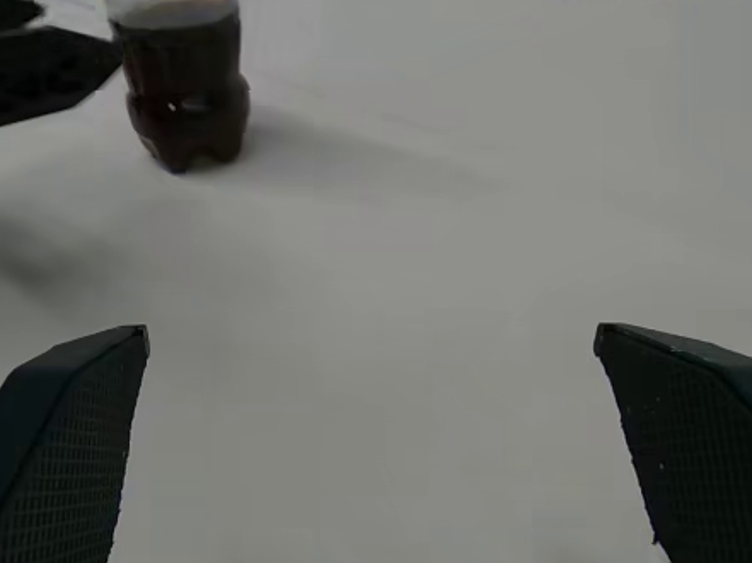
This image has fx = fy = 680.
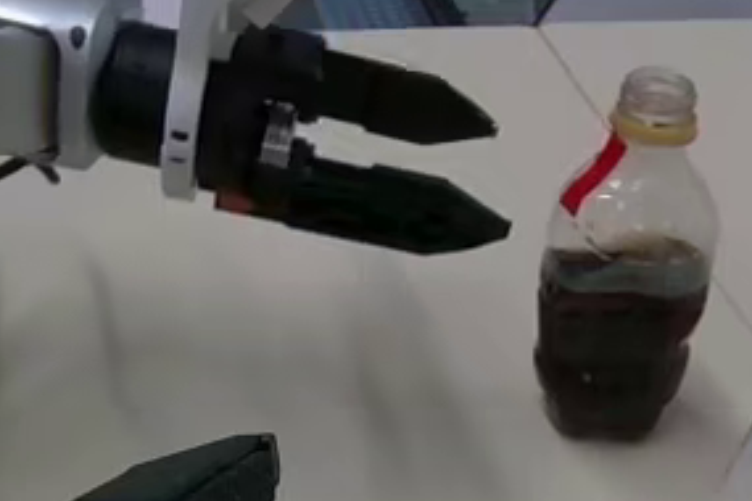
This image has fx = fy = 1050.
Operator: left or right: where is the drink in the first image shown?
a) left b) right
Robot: a)
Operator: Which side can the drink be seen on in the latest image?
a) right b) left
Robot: a)
